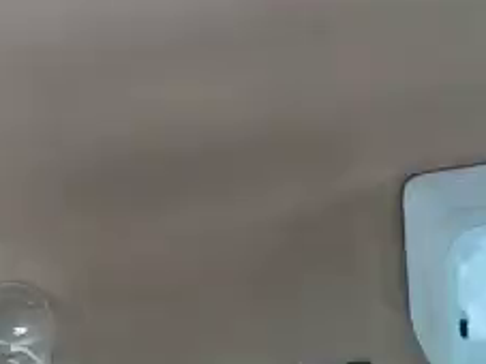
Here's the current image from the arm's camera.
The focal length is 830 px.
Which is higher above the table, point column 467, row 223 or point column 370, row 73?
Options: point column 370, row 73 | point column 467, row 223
point column 467, row 223
